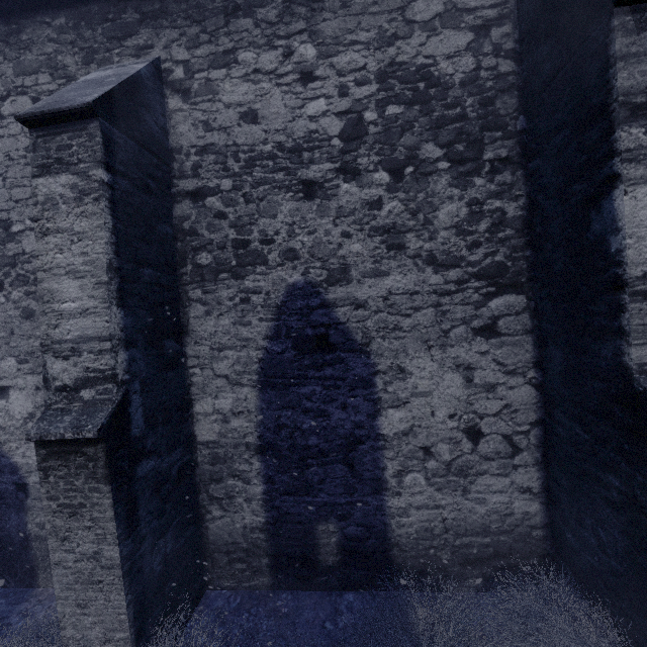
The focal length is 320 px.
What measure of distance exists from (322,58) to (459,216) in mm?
2141

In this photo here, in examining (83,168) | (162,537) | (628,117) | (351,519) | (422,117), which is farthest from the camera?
(351,519)

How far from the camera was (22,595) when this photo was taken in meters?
3.81

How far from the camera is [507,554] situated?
3279 millimetres

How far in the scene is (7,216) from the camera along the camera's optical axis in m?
3.78

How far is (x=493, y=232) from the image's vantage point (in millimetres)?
3184

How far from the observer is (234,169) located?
346 cm

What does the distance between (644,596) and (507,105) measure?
407 centimetres

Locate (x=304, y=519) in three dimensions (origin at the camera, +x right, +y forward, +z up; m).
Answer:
(-0.20, 3.51, -2.12)

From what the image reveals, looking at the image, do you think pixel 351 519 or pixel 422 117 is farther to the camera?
pixel 351 519

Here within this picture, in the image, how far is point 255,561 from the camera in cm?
359

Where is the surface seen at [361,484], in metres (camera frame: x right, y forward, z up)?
(0.40, 3.42, -1.71)

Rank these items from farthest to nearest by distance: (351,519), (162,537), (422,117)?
1. (351,519)
2. (422,117)
3. (162,537)

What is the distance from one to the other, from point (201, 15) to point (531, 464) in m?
5.76

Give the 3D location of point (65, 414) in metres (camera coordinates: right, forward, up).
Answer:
(-2.03, 2.55, -0.72)

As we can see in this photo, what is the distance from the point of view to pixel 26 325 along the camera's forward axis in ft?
12.5

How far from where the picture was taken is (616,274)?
2.18 m

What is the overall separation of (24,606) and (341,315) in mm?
4855

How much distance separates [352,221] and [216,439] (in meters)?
2.77

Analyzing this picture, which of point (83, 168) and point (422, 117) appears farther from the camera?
point (422, 117)

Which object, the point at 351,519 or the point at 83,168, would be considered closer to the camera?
the point at 83,168

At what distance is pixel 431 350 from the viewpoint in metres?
3.29

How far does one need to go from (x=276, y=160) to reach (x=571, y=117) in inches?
101
